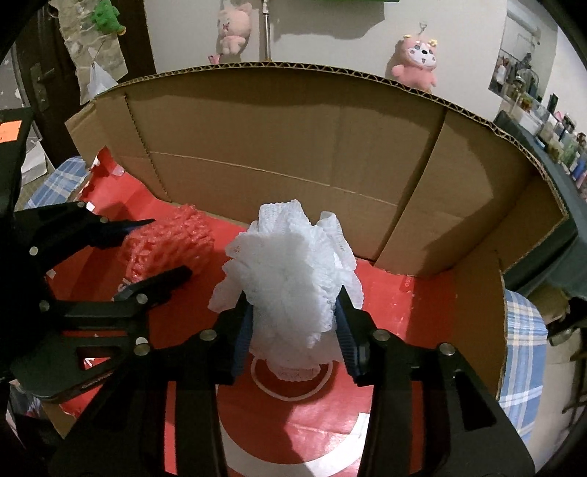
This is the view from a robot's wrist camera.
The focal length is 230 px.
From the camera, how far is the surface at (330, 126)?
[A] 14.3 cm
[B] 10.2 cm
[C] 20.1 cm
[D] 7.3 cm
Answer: B
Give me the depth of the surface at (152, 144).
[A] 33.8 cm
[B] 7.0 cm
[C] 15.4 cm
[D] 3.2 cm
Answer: C
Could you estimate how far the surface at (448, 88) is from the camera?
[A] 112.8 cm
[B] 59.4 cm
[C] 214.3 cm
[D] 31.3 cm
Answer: B
